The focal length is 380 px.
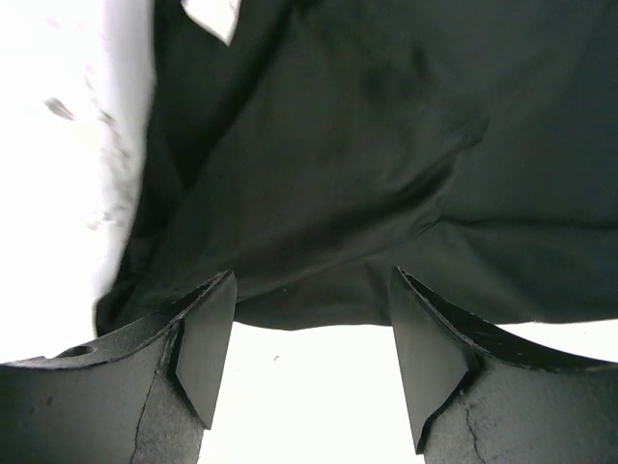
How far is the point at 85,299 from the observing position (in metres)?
0.170

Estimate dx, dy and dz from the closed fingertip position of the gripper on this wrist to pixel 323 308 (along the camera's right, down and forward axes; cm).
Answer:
(0.7, 2.7, 8.0)

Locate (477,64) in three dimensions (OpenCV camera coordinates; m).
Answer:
(0.099, -0.102, 0.227)

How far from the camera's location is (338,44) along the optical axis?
0.185 m

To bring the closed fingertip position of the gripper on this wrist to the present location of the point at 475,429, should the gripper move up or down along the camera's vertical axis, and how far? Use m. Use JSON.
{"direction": "down", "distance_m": 0.018}

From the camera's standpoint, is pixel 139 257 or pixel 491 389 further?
pixel 139 257

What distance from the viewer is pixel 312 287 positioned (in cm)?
21.9

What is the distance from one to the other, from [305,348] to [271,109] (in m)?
0.143

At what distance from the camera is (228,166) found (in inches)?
6.96

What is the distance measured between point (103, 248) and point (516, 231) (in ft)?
0.907

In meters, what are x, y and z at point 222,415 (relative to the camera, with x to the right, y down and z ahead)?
(-0.055, 0.108, 0.223)

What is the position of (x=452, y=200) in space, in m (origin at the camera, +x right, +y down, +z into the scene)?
(0.091, -0.022, 0.250)

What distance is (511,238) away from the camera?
288mm

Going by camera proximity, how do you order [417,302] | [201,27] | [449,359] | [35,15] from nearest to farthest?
[449,359], [417,302], [35,15], [201,27]

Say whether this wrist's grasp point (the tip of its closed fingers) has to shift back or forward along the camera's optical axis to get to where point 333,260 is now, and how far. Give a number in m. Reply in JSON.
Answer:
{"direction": "forward", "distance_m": 0.067}

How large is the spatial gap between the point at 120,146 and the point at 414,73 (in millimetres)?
155

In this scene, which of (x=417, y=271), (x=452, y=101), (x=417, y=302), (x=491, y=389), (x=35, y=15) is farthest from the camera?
(x=417, y=271)

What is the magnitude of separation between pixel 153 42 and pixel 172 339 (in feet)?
0.412

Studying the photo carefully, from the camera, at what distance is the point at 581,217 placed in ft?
1.051

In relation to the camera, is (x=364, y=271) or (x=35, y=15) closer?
(x=35, y=15)

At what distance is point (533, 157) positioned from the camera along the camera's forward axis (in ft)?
0.896

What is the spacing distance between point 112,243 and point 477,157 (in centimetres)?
22.1

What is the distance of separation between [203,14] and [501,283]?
0.272 meters

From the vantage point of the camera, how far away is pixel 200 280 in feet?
0.607

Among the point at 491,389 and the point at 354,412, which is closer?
the point at 491,389

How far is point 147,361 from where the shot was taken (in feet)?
0.238

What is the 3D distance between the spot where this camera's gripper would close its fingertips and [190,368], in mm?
63
